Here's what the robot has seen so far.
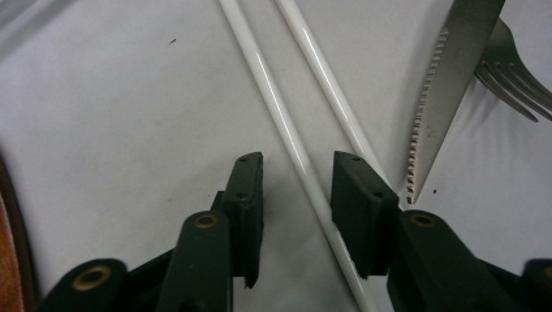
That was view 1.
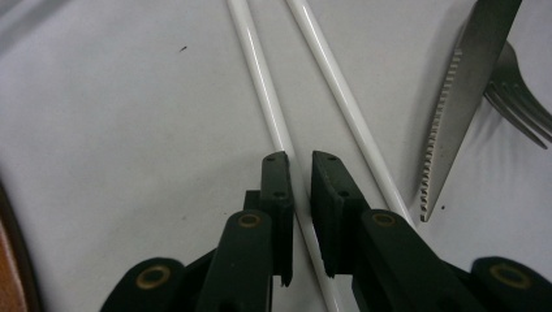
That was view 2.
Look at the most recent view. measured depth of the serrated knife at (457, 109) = 113 mm
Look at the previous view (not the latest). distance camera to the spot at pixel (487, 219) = 111 mm
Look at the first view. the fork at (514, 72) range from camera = 117 mm
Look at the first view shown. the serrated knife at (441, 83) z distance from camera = 110 mm
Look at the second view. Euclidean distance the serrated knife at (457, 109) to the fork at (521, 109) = 27 mm
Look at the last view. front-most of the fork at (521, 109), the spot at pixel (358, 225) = the spot at pixel (358, 225)
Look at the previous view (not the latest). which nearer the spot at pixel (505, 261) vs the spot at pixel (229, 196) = the spot at pixel (229, 196)
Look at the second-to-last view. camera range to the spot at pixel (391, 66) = 121 mm
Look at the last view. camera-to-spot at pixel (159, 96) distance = 111 mm
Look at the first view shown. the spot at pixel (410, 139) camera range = 116 mm
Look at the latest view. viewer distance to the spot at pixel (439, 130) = 111 mm
